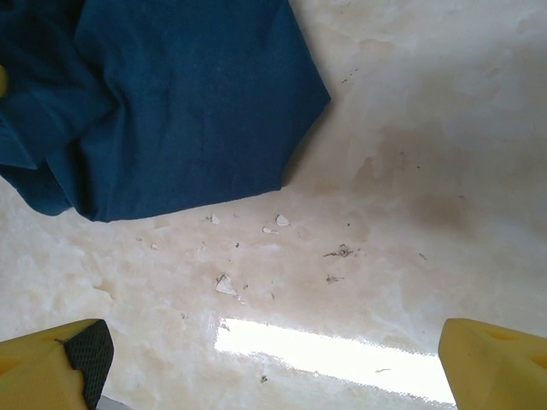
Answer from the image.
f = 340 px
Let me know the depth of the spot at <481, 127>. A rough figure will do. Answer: 16 cm
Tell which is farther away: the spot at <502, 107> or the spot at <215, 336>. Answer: The spot at <215, 336>
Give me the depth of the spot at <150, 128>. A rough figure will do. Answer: 22 cm
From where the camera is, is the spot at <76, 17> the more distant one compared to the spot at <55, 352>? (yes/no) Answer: Yes
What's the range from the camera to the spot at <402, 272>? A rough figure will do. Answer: 17 cm
